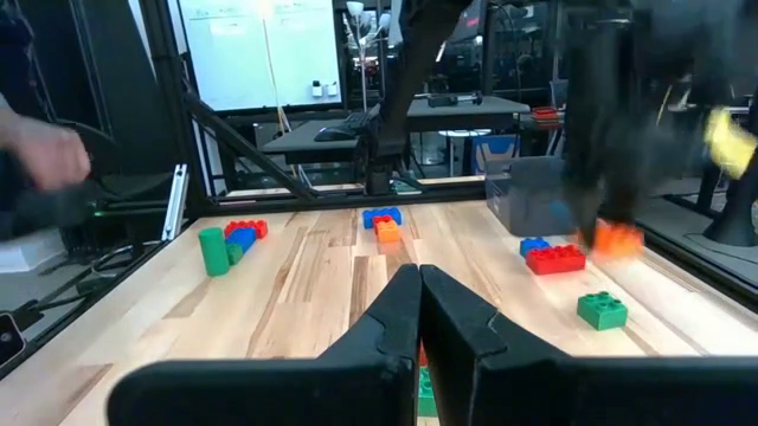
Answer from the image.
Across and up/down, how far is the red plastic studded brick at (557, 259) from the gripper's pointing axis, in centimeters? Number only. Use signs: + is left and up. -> (-20, -16)
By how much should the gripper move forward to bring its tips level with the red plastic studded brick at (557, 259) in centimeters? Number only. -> 33
